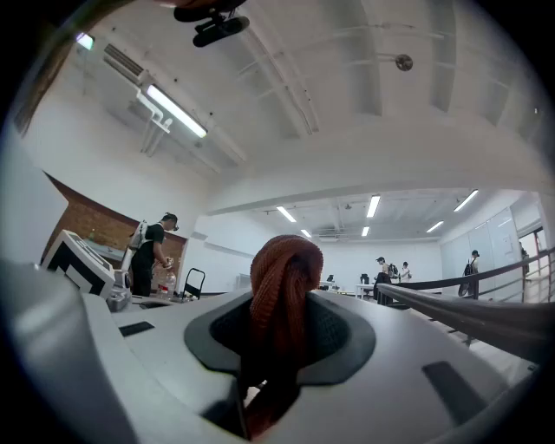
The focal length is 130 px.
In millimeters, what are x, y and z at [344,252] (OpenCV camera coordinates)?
(3080, 1361, 5881)

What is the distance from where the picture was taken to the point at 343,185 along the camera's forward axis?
1625mm

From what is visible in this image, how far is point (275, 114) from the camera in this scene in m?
2.002

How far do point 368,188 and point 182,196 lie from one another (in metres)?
4.211

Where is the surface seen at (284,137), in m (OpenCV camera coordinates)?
(0.073, -1.841, 2.481)

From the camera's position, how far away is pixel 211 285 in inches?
148.98

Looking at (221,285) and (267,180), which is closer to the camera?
(267,180)

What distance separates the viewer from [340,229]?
20.521 feet

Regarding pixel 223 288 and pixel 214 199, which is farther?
pixel 223 288

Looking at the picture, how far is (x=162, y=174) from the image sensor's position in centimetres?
261.4

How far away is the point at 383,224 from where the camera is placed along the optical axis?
5097 mm

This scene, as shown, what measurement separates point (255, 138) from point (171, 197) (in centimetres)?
262.2

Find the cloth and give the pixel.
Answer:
(281,286)

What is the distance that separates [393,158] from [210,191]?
13.983 feet

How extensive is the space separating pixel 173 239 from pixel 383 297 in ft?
13.974

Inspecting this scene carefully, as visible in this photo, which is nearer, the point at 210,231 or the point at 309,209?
the point at 210,231

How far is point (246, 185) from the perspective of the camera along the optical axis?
8.829 feet

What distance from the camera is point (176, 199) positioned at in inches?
116.66
